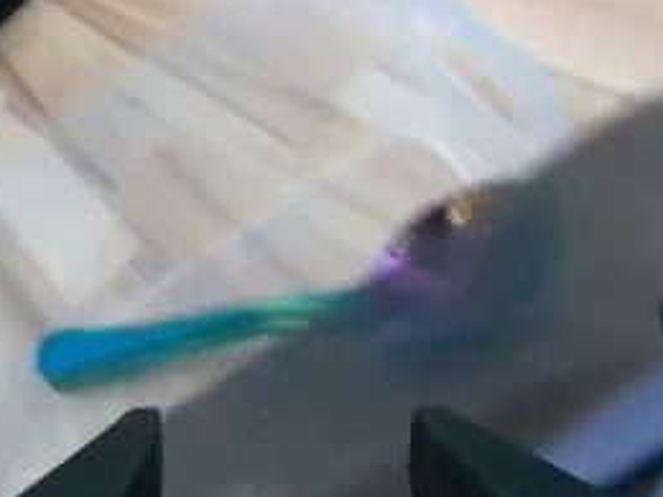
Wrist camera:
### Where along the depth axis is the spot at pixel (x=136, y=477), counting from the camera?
~8.1 cm

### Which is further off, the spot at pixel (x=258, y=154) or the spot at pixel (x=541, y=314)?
the spot at pixel (x=258, y=154)

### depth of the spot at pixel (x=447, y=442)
~9.8 cm

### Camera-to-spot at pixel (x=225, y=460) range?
~27.2 cm

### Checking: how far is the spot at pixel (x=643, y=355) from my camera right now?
~23.5 cm

